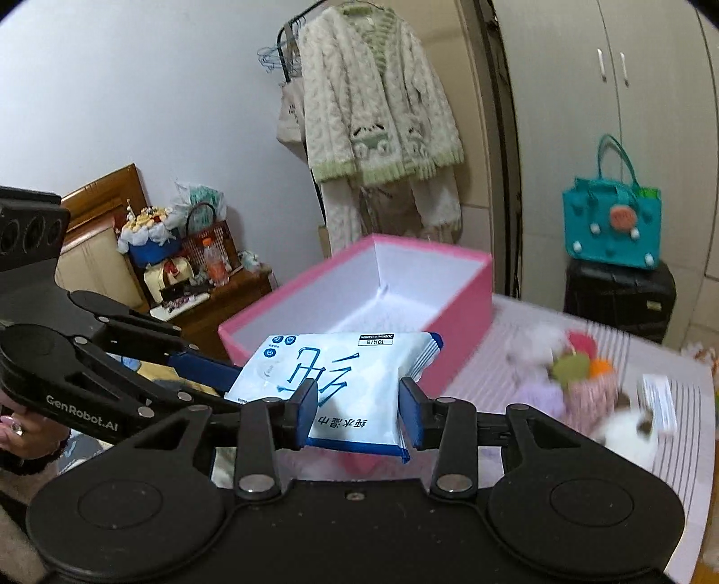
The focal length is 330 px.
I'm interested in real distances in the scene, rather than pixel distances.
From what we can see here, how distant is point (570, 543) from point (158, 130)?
59.74 inches

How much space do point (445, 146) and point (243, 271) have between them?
0.854 m

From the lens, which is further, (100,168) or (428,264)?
(100,168)

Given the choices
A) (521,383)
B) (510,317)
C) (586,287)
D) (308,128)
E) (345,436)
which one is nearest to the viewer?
(345,436)

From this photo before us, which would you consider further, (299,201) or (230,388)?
(299,201)

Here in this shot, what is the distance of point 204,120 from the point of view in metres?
1.152

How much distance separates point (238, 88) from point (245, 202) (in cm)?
54.7

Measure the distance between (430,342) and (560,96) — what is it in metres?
1.023

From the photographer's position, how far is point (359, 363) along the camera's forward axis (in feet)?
0.560

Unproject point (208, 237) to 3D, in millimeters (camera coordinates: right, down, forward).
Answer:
(-566, -287, 1201)

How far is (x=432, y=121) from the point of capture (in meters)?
1.010

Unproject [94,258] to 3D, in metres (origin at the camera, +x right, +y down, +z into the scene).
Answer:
(-0.956, -0.194, 0.950)

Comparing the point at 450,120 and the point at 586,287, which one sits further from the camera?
the point at 450,120

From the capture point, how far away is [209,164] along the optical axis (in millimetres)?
1244

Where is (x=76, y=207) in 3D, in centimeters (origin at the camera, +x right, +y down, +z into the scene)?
(-106.9, -40.0, 91.1)

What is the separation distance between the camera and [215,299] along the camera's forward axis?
1078 millimetres

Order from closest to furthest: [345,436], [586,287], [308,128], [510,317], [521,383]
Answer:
[345,436] < [521,383] < [510,317] < [586,287] < [308,128]

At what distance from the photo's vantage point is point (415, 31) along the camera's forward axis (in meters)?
0.942

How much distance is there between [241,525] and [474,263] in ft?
1.366

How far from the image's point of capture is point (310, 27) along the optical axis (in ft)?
2.428

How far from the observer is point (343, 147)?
0.895m

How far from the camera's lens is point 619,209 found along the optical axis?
620 mm

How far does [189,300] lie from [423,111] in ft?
3.411
